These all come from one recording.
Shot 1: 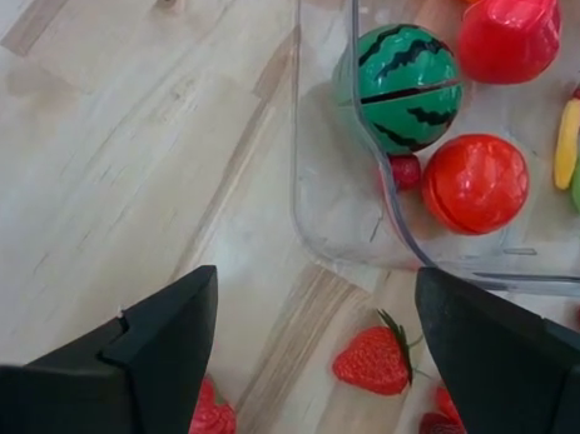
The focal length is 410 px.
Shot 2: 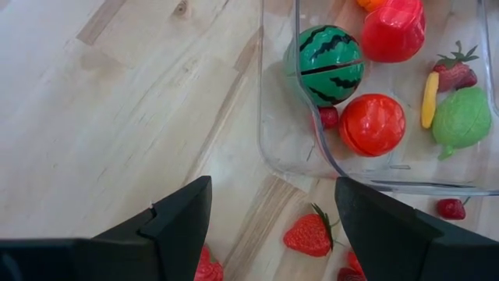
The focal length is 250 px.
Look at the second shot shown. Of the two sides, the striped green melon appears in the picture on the right.
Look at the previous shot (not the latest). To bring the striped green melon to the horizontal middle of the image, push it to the left.
